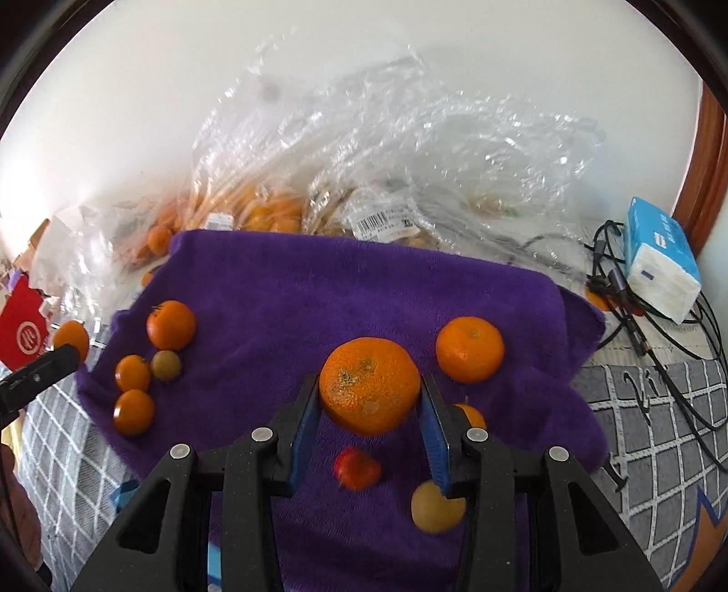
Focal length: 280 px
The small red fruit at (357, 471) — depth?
The small red fruit at (357, 471) sits about 118 mm away.
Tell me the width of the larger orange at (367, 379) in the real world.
Close to 40 mm.
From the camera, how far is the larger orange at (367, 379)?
It's roughly 102 mm from the lens.
